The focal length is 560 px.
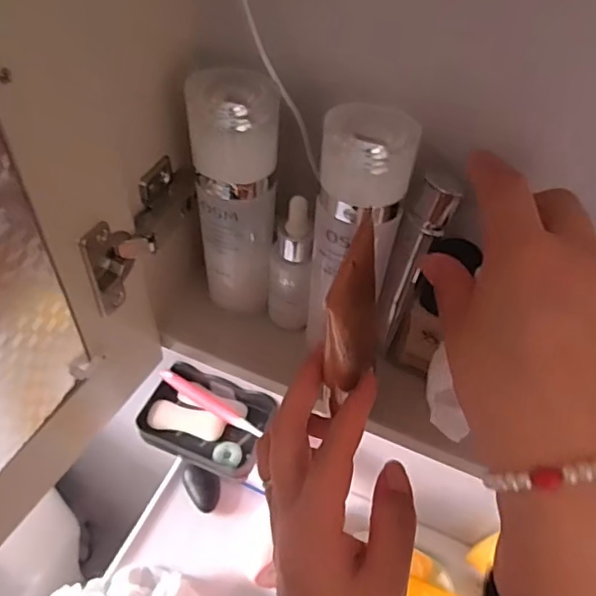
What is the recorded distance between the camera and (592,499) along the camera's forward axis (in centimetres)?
18.6

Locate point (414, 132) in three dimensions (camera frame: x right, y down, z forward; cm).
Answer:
(5.7, -8.1, 27.3)

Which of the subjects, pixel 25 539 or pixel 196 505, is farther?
pixel 25 539

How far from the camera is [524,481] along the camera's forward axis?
0.636 feet

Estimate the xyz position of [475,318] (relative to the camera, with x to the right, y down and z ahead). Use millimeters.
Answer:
(72, 8, 226)

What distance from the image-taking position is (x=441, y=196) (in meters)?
0.31

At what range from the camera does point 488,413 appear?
21.2 centimetres

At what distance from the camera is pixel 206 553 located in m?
0.64

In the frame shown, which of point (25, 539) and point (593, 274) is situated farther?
point (25, 539)

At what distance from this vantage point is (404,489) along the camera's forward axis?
0.28 m

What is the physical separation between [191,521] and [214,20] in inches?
21.59

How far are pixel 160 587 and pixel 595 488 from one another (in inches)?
21.08

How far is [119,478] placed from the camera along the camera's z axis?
4.693ft

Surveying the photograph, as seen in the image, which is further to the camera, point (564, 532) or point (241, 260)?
point (241, 260)

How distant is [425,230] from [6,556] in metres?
1.04

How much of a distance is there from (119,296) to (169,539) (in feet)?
1.40

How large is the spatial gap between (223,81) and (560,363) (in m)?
0.21

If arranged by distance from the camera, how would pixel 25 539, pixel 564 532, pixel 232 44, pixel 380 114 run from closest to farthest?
1. pixel 564 532
2. pixel 380 114
3. pixel 232 44
4. pixel 25 539

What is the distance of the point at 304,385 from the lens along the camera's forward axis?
303 mm

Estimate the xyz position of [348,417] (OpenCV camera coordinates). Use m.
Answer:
(0.026, 0.061, 0.286)

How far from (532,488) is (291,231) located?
205 mm

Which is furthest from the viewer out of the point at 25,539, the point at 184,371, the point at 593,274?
the point at 25,539

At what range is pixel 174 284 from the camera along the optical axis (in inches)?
15.38
